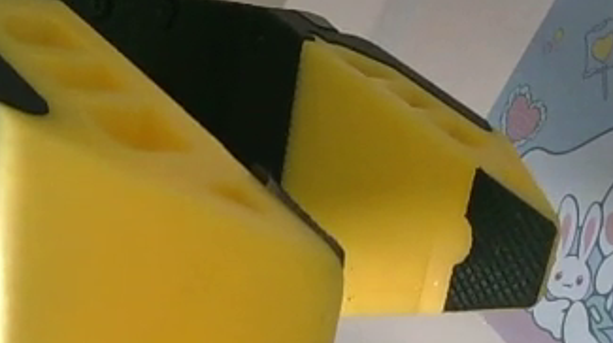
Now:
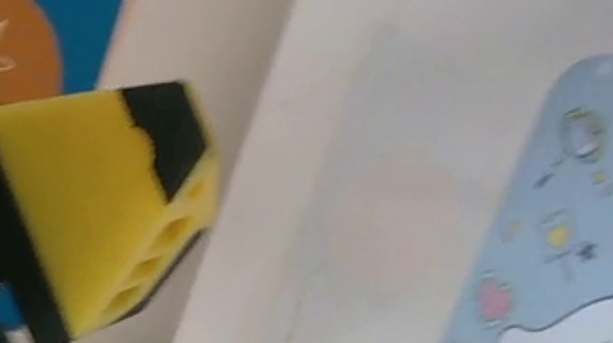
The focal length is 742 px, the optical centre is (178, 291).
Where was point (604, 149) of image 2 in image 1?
out of view
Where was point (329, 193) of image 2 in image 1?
[392, 0]
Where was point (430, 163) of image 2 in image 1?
out of view
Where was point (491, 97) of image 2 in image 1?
out of view
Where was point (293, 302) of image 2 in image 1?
hidden
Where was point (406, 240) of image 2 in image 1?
[464, 56]
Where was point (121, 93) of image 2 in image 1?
moved
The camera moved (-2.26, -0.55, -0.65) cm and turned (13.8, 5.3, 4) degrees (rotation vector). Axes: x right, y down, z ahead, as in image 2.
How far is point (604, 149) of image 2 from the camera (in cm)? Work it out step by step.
Match in image 1: out of view, so can't triangulate
Depth ≈ 20.7 cm
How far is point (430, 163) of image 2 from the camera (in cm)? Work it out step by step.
Match in image 1: out of view, so can't triangulate
Depth ≈ 40.5 cm
